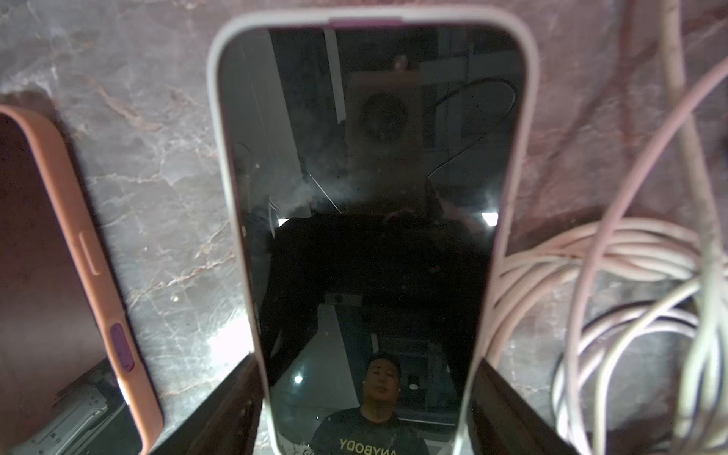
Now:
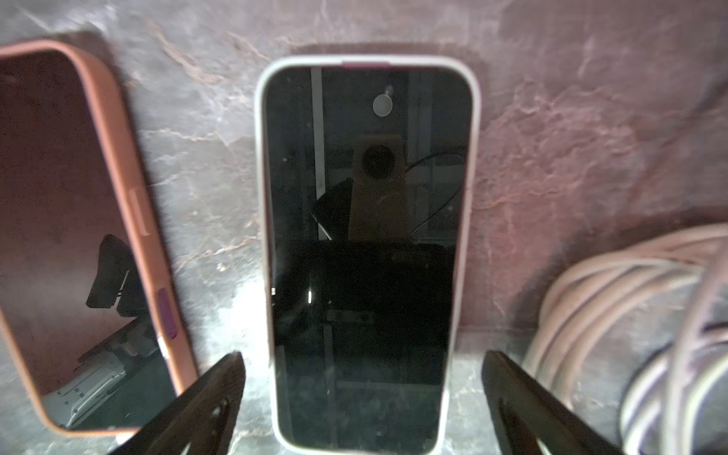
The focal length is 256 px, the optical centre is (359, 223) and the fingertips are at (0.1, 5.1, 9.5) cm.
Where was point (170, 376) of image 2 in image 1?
[129, 409]
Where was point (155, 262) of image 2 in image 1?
[107, 299]
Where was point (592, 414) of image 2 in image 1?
[529, 399]
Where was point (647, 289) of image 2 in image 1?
[547, 283]
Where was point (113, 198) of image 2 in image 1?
[63, 242]
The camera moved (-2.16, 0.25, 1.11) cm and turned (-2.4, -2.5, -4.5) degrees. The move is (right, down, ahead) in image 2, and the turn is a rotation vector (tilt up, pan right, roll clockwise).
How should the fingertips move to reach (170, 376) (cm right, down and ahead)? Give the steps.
Match in image 1: (129, 409)
Lens distortion: small
Without the rotation = (129, 409) rotated by (2.4, 2.5, 4.5) degrees = (142, 370)
Disparity in x = 142 - 170 = -28 px
Pixels from centre = 142 - 359 = -217 px
Depth = (focal length * move right - pixels from centre * move ahead) / disparity = (256 * (-2.16) - (-217) * 1.11) / (-28) = (-552.96 - (-240.87)) / (-28) = -312.09 / (-28) = 11.1 cm
Right of the camera ≈ -8.2 cm
Down from the camera ≈ 6.2 cm
From the fingertips = (right, down, depth) - fingertips = (-8.2, 6.2, 11.1) - (0.1, 5.1, 9.5) = (-8.3, 1.1, 1.6) cm
Would the fingertips close on that exact spot? no
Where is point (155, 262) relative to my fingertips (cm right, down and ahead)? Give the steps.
Match in image 1: (107, 299)
Lens distortion: small
Without the rotation = (107, 299) rotated by (2.4, 2.5, 4.5) degrees = (126, 266)
Disparity in x = 126 - 155 = -29 px
Pixels from centre = 126 - 359 = -233 px
Depth = (focal length * move right - pixels from centre * move ahead) / disparity = (256 * (-2.16) - (-233) * 1.11) / (-29) = (-552.96 - (-258.63)) / (-29) = -294.33 / (-29) = 10.1 cm
Right of the camera = (x - centre x) * depth / focal length = (155 - 359) * 10.1 / 256 = -8.0 cm
Down from the camera = (y - centre y) * depth / focal length = (262 - 223) * 10.1 / 256 = 1.5 cm
From the fingertips = (right, down, depth) - fingertips = (-8.0, 1.5, 10.1) - (0.1, 5.1, 9.5) = (-8.1, -3.6, 0.6) cm
Would the fingertips close on that exact spot? no
